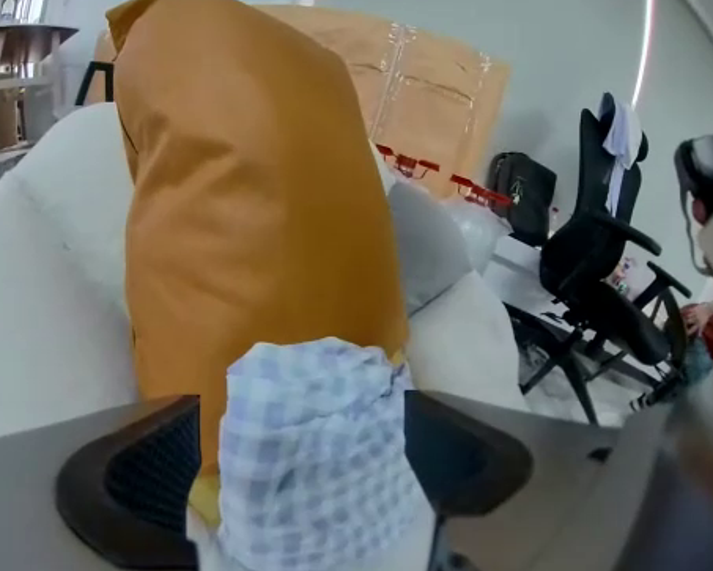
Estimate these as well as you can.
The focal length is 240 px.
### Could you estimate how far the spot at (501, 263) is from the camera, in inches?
41.5 inches

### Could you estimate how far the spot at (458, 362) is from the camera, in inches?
16.0 inches

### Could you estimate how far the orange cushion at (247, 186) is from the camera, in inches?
5.4 inches

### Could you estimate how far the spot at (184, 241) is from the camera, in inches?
5.3 inches

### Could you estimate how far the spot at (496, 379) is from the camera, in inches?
15.4 inches

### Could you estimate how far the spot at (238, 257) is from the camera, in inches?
5.6 inches

